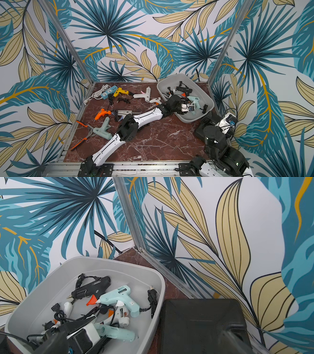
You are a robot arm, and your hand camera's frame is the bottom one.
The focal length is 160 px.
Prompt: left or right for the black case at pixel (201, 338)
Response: right

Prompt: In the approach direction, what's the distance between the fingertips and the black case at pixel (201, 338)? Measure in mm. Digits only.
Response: 168

